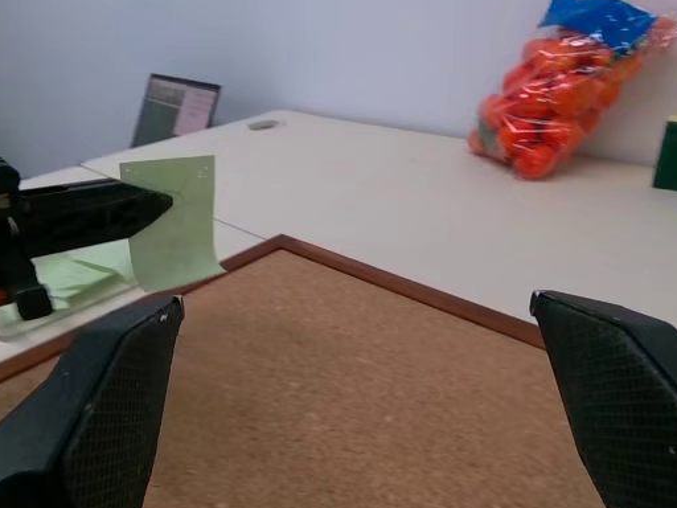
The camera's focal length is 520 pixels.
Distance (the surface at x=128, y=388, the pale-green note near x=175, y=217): 24.6 cm
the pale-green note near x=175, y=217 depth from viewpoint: 30.4 cm
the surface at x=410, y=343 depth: 29.8 cm
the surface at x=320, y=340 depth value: 30.3 cm
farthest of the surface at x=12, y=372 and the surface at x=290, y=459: the surface at x=12, y=372
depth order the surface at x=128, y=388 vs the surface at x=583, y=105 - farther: the surface at x=583, y=105
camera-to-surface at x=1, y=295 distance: 24.0 cm
